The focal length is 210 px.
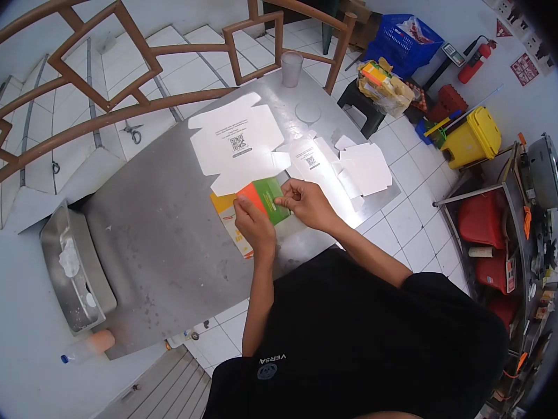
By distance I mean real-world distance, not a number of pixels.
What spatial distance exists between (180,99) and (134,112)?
0.181 m

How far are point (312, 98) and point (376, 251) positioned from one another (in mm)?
658

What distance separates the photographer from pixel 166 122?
77.4 cm

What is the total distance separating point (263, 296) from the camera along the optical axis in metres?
0.416

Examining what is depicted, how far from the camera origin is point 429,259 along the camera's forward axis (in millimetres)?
1505

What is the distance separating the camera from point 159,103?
0.625 meters

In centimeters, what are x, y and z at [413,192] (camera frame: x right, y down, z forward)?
(116.6, -15.1, 157.8)

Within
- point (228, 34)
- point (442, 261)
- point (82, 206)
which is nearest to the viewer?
point (228, 34)

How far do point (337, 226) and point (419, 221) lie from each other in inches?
63.38

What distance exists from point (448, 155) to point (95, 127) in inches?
102.87

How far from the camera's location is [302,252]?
2.247 ft

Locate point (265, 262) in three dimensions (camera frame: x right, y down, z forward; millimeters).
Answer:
(-27, 106, 422)

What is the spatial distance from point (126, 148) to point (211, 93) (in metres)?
0.443

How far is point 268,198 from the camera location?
43.5 cm

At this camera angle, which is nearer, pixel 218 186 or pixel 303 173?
pixel 218 186

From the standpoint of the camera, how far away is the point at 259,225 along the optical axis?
16.27 inches

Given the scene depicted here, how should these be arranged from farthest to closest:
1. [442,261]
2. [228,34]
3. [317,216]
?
[442,261] > [228,34] > [317,216]

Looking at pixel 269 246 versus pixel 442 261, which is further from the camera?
pixel 442 261

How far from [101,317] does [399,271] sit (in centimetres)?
91.1

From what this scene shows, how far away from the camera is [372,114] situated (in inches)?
47.24

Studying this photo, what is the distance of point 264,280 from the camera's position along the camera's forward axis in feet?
1.383

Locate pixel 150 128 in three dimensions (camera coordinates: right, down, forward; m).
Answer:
(-0.546, -0.354, 0.751)
